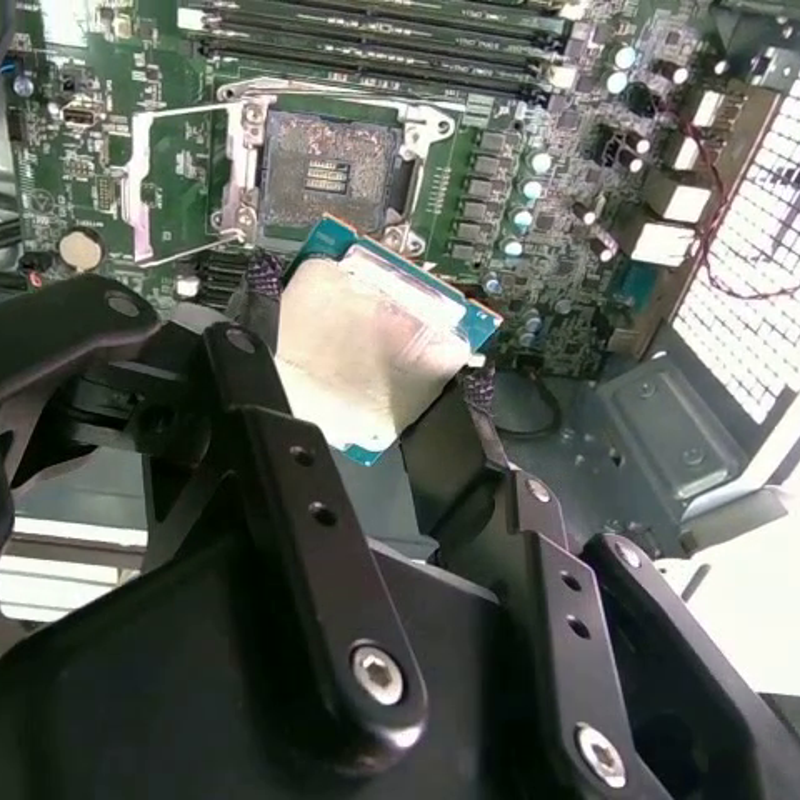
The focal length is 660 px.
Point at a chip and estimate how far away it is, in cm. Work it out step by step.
Position in the image: (325, 165)
Opposite edges: (264, 168), (393, 180)
Span in pixels = √((393 - 264)² + (180 - 168)²) = 130 px
Real span ≈ 5.8 cm
Distance = focal length × real span / span in pixels = 660 × 5.8 / 130 = 29.4 cm
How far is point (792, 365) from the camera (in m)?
0.226
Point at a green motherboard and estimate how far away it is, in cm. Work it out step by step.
Position in the image: (484, 137)
Opposite edges: (19, 188), (640, 188)
Span in pixels = 640 - 19 = 621 px
Real span ≈ 28.6 cm
Distance = focal length × real span / span in pixels = 660 × 28.6 / 621 = 30.4 cm
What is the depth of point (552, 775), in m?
0.064
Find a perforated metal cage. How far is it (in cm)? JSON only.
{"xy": [762, 345], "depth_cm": 24.1}
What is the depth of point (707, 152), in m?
0.273
